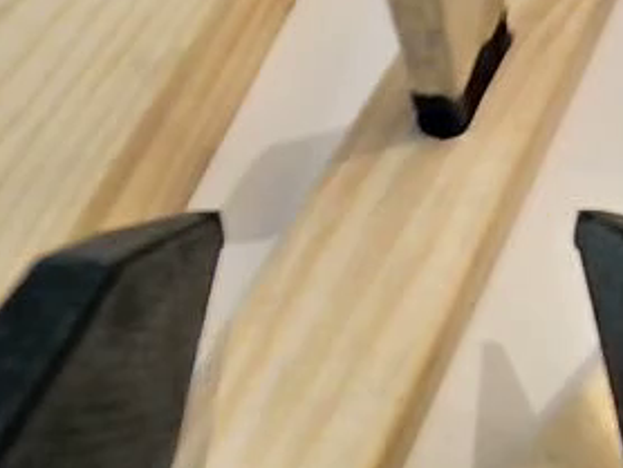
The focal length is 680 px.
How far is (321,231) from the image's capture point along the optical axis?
5.05 inches

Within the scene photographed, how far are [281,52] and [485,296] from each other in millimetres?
87

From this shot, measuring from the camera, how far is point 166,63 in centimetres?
15.4

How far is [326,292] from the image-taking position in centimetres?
12.2

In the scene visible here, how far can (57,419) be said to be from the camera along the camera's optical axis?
0.062 metres

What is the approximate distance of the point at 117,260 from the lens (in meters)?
0.076

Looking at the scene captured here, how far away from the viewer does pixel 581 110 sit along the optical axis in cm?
13.9

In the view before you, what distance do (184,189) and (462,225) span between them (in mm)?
67

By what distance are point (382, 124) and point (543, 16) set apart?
41 mm

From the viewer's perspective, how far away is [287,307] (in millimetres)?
123

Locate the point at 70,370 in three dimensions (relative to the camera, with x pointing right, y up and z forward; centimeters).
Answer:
(-2.1, -1.2, 6.4)

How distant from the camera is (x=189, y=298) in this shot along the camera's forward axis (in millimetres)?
93

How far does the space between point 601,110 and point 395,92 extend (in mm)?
44

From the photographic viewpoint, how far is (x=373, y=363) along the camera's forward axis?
0.370 ft

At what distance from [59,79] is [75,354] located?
11.3 centimetres

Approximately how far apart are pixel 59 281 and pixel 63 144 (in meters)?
0.085

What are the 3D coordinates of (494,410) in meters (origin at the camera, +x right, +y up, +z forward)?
(0.031, -0.030, 0.114)

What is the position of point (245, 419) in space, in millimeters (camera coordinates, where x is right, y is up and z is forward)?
(-11, -31, 115)
